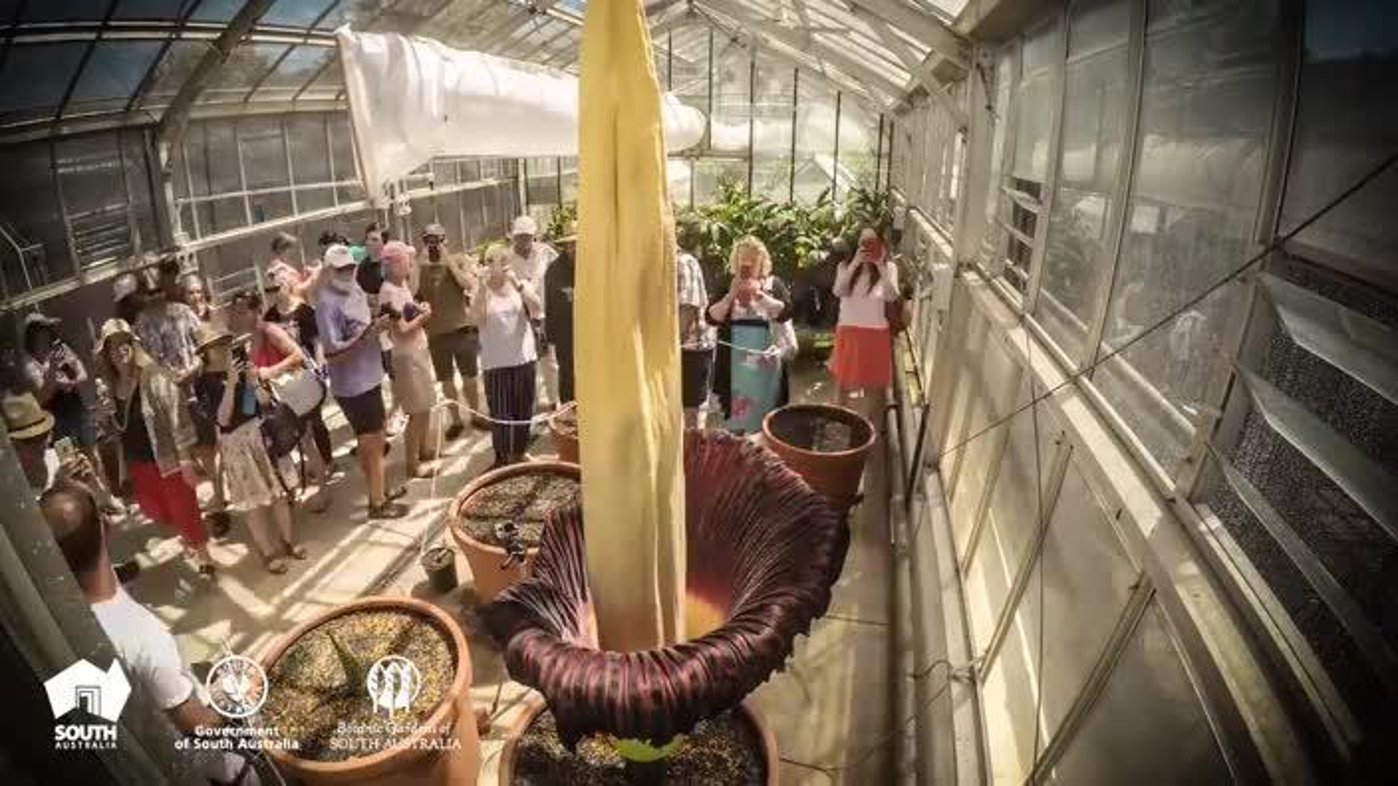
measured depth of pixel (52, 610): 1.34 meters
Euclidean pixel (275, 566)–the woman in red skirt at pixel (155, 439): 0.95 meters
the woman in red skirt at pixel (155, 439) depth estimate: 4.54 meters
viewer distance to pixel (275, 566): 4.75 meters
